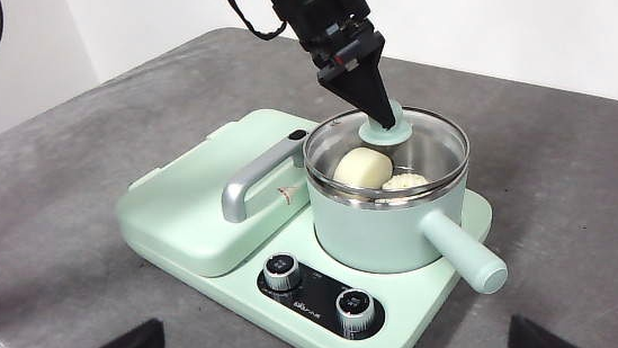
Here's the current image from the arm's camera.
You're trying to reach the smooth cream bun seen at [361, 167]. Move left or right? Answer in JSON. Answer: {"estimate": "right"}
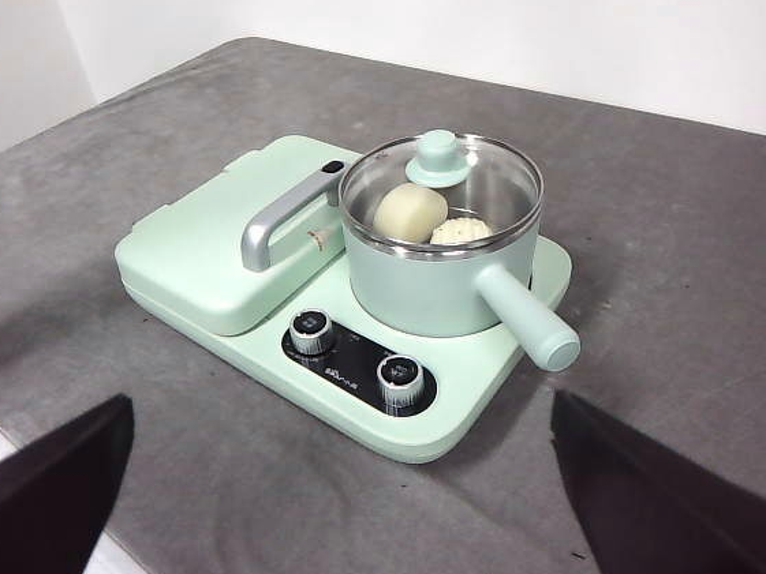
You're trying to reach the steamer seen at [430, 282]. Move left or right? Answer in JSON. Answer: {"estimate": "right"}
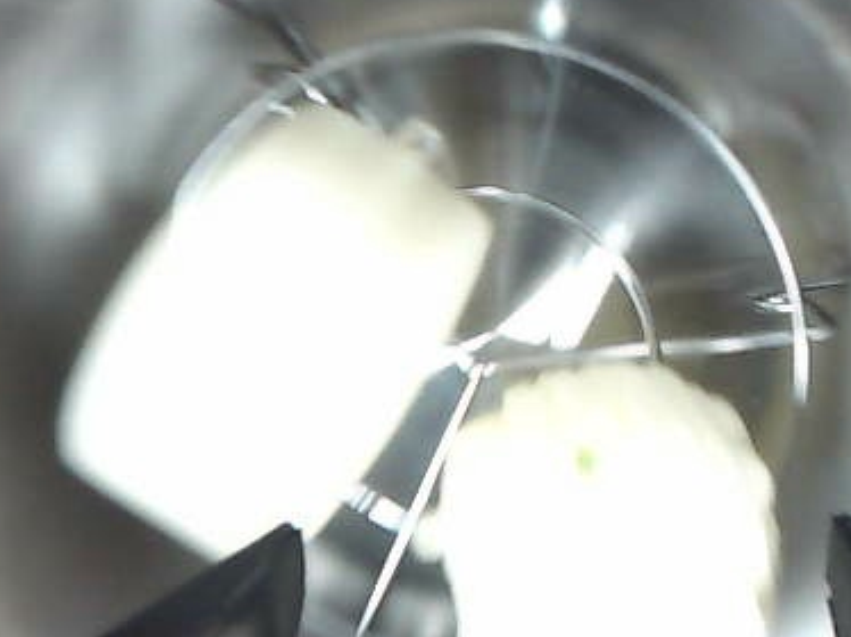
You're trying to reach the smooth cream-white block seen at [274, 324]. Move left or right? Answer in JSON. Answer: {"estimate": "left"}
